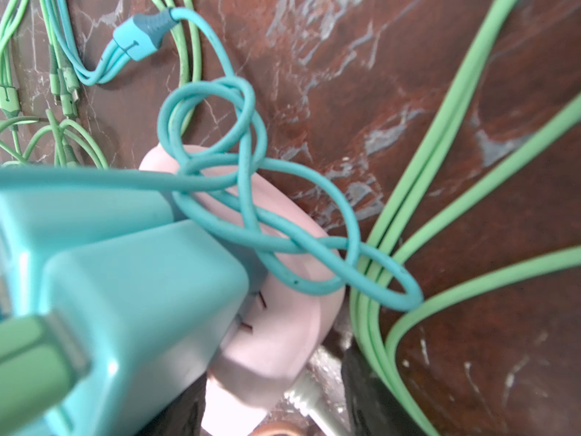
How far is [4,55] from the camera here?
22.4 cm

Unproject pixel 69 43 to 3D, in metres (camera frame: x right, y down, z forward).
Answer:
(-0.156, -0.116, 0.162)

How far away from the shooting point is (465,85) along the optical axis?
68mm

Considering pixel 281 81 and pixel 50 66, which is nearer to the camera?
pixel 281 81

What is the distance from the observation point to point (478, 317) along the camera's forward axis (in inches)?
3.08

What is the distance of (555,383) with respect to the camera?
2.85 inches

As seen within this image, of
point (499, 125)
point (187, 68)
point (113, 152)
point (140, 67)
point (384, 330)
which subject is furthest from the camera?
point (113, 152)

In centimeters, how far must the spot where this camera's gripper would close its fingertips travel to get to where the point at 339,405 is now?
3.8

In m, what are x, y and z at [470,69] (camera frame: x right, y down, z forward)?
(0.046, -0.036, 0.067)

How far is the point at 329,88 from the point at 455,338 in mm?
88

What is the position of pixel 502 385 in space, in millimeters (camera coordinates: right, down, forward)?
(62, 47, 78)

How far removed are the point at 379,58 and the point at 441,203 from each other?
0.046 m

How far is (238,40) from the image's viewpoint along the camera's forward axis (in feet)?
0.338

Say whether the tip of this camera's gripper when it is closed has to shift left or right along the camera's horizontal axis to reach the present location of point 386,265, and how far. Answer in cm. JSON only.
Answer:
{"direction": "right", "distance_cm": 3.9}

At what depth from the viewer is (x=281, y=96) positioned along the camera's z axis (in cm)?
9.8

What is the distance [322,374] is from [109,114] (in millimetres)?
195

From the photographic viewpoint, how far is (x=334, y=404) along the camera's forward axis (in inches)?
4.17

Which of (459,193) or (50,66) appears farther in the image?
(50,66)

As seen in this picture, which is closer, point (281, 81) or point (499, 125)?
point (499, 125)

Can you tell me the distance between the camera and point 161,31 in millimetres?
110

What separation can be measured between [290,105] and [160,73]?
0.276ft

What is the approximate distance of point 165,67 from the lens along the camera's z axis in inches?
4.96

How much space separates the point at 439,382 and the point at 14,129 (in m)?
0.392

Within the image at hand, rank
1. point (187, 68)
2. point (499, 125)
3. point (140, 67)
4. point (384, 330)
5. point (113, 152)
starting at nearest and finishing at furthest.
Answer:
point (499, 125) < point (384, 330) < point (187, 68) < point (140, 67) < point (113, 152)

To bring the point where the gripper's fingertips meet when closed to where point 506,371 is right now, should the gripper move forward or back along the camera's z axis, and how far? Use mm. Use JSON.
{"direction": "back", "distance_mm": 17}

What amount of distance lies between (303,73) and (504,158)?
67 millimetres

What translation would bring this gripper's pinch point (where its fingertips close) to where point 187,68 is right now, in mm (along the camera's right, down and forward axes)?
(-41, -117, 20)
